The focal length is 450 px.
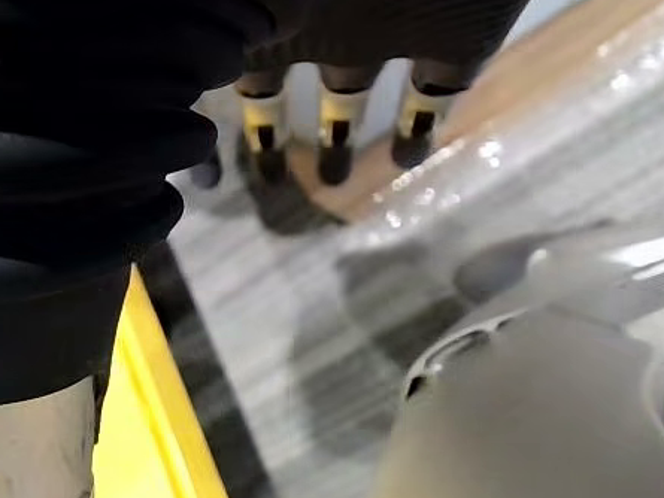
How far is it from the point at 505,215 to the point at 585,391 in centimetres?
41.2

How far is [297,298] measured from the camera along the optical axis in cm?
61.9

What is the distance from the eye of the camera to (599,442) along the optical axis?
14.5 centimetres

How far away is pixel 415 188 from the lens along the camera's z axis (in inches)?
22.83

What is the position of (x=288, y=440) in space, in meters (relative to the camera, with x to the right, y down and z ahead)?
(-0.059, 0.258, 0.613)

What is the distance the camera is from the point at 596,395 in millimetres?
164

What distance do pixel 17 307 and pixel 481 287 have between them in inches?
21.58

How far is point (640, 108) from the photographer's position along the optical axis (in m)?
0.524

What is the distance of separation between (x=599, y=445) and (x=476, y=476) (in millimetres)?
36

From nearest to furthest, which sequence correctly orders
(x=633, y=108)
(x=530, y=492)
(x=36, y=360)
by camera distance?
(x=36, y=360) → (x=530, y=492) → (x=633, y=108)

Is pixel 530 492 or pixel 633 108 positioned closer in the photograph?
pixel 530 492

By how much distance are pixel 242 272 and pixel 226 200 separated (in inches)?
4.31

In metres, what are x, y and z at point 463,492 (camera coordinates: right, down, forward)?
(0.039, 0.074, 0.145)

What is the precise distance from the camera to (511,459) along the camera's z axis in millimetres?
149

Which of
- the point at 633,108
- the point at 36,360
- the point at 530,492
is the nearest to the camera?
the point at 36,360

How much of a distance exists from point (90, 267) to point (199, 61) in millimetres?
32

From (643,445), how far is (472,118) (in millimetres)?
439

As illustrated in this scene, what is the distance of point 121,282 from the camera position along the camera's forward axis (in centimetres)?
7.0

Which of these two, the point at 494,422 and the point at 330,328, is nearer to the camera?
the point at 494,422

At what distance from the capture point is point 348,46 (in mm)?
101

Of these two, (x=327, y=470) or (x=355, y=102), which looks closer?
(x=355, y=102)

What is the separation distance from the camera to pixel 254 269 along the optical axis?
63.7cm

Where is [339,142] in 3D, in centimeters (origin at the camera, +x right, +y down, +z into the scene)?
(0.3, -4.3, 18.4)
